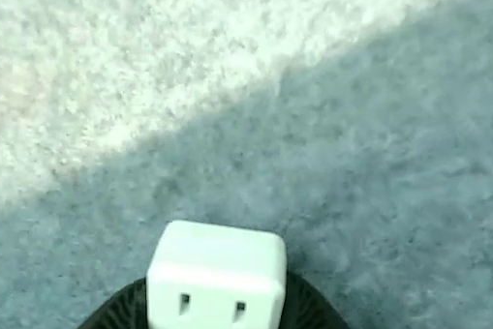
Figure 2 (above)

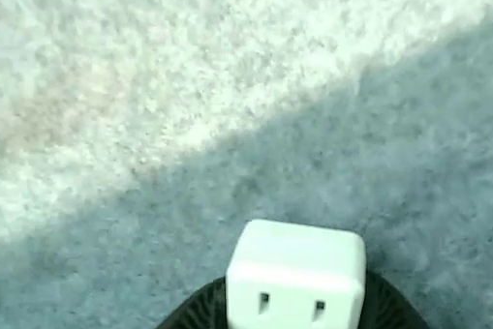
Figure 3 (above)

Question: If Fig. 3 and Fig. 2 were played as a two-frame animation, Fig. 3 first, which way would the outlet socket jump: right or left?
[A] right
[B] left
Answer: [B]

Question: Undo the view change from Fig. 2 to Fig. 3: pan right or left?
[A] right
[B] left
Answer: [A]

